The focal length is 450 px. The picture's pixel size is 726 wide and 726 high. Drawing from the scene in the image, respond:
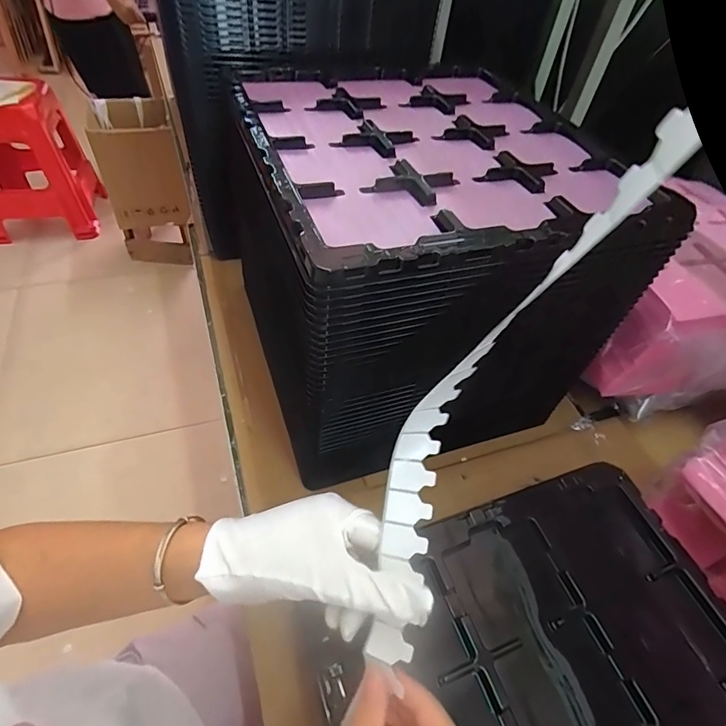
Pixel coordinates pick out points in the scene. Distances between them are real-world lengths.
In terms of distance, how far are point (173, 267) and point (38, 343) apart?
56.0cm

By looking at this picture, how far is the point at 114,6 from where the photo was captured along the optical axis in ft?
4.651

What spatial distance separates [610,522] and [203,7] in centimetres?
75.6

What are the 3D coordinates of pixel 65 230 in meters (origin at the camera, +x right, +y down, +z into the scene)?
(-1.192, -0.533, 1.786)

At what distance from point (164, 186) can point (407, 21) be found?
1158mm

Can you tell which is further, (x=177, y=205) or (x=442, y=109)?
(x=177, y=205)

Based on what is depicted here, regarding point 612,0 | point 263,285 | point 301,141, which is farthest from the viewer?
point 263,285

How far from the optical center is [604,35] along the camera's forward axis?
707 mm

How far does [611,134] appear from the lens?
792 mm

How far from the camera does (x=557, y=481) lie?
441 millimetres

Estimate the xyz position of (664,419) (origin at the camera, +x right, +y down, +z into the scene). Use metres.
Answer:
(0.389, 0.072, 0.573)

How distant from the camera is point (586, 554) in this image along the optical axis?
0.548 m

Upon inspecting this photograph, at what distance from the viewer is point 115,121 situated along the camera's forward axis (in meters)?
1.507

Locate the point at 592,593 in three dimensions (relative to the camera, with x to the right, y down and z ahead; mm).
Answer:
(275, 277, 534)

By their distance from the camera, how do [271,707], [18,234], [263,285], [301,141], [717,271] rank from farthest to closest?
[18,234] > [263,285] > [717,271] > [271,707] > [301,141]

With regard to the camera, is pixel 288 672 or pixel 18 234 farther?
pixel 18 234

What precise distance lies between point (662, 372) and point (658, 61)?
55.2cm

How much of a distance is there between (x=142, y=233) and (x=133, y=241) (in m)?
0.070

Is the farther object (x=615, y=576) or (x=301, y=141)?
(x=615, y=576)

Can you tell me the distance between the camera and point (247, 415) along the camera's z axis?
561 millimetres

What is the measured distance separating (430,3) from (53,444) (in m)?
1.759

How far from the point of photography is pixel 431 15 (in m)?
0.555

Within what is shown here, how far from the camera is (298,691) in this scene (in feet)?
1.449
